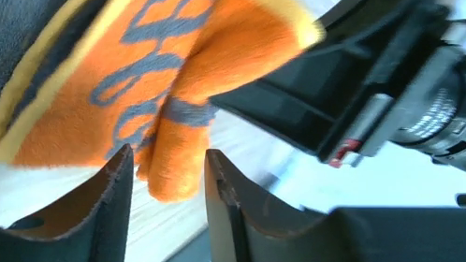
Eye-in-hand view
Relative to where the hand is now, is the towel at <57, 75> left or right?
Left, I think.
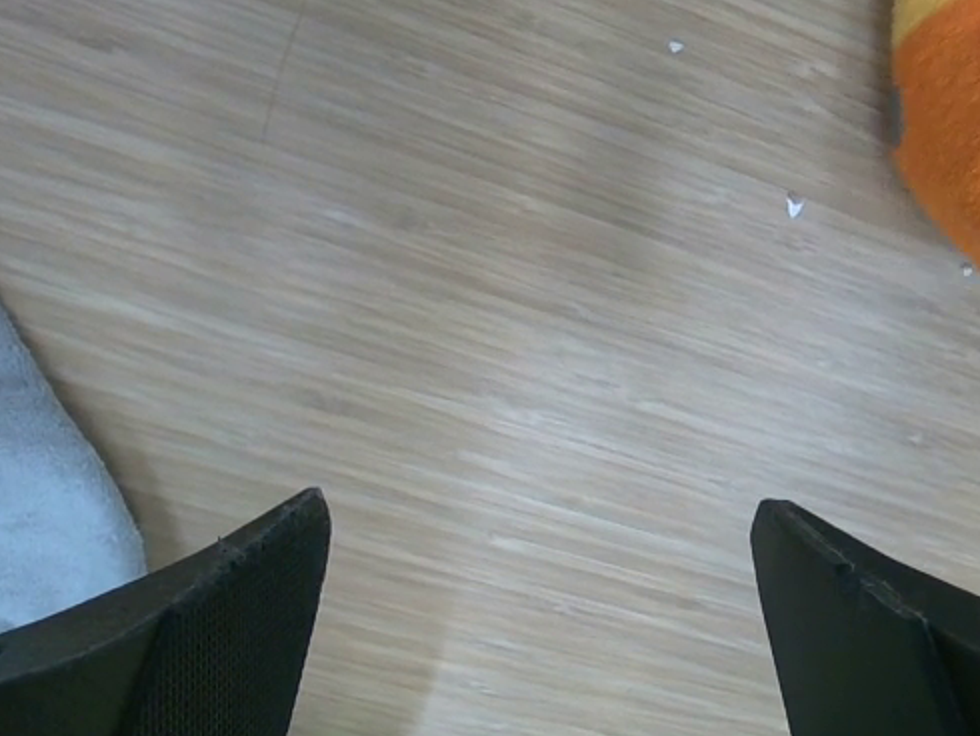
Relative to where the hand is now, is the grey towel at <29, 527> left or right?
Left, I think.
